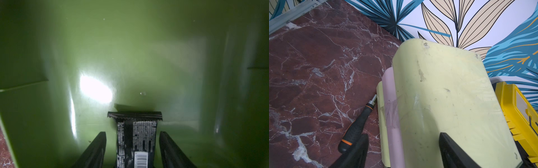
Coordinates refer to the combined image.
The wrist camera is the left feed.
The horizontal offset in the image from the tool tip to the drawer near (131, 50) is 2mm to the left.
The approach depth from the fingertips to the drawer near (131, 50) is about 35mm.
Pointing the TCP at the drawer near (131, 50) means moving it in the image up.
